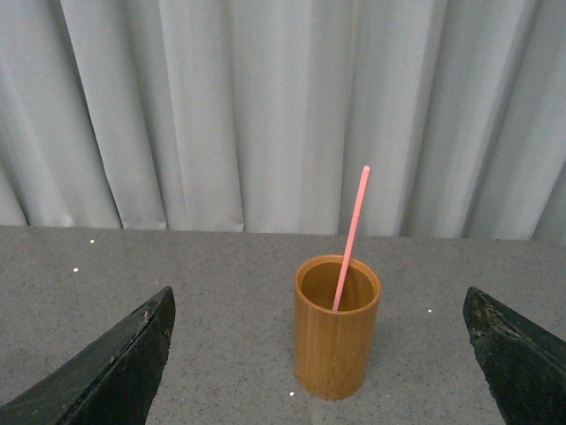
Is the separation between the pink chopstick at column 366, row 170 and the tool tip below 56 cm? yes
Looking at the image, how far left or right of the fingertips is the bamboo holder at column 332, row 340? right by 3.6 cm
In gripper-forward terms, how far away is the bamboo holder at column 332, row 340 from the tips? about 14.4 cm
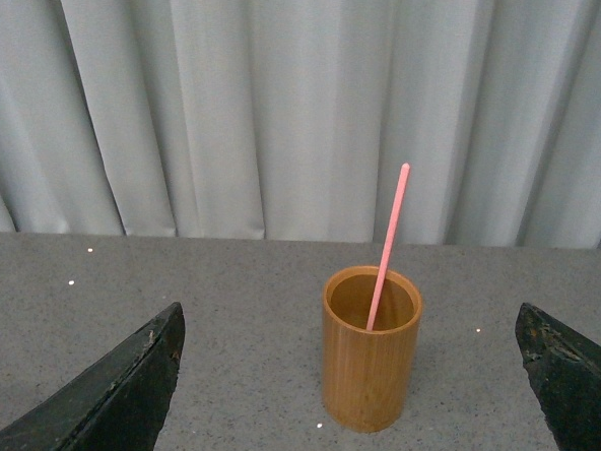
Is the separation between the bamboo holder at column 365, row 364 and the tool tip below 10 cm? no
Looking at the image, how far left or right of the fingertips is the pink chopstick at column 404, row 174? right by 7.3 cm
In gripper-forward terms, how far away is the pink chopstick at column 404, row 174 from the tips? about 24.7 cm
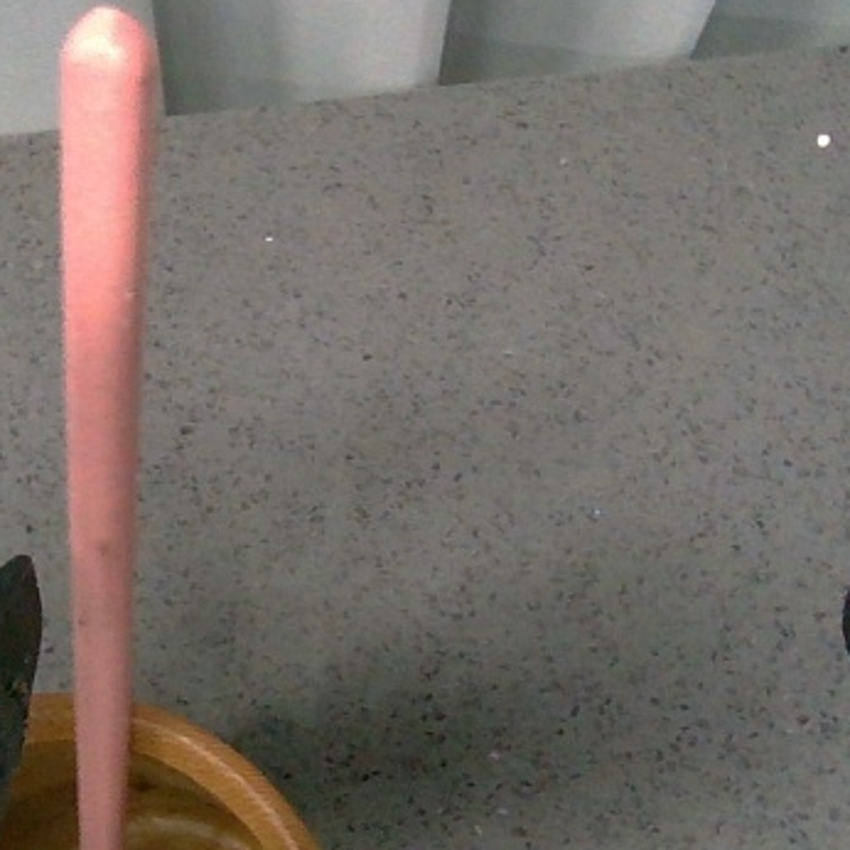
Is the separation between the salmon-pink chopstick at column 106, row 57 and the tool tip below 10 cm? yes
